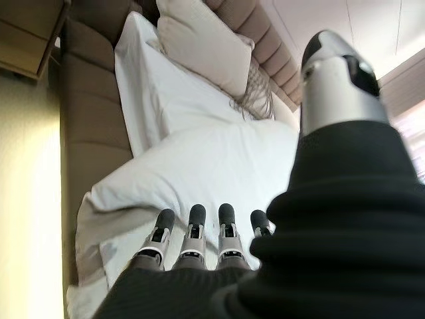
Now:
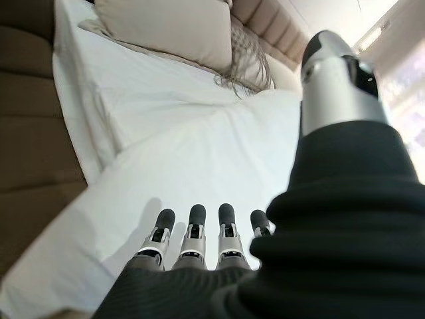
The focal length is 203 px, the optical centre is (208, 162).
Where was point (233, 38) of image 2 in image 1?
[249, 75]
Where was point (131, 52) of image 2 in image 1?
[177, 69]
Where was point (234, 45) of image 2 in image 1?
[250, 80]
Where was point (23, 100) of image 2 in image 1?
[95, 84]
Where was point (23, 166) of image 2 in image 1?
[94, 130]
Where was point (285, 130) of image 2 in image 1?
[275, 148]
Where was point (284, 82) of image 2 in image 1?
[283, 117]
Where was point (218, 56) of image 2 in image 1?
[236, 85]
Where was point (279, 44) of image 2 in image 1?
[284, 87]
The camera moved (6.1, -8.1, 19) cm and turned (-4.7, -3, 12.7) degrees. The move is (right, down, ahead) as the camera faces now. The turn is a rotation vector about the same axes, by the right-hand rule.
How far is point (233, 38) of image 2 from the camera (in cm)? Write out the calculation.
In image 1: (249, 75)
Lens distortion: small
Without the rotation = (249, 75) rotated by (4.7, 3, -12.7) degrees = (239, 45)
Parallax in y = 45 - 38 = 7 px, too small to triangulate
Estimated depth ≈ 97.9 cm
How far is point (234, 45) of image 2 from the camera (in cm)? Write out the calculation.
In image 1: (250, 80)
Lens distortion: small
Without the rotation = (250, 80) rotated by (4.7, 3, -12.7) degrees = (241, 50)
Parallax in x = 241 - 234 = 7 px, too small to triangulate
Estimated depth ≈ 97.5 cm
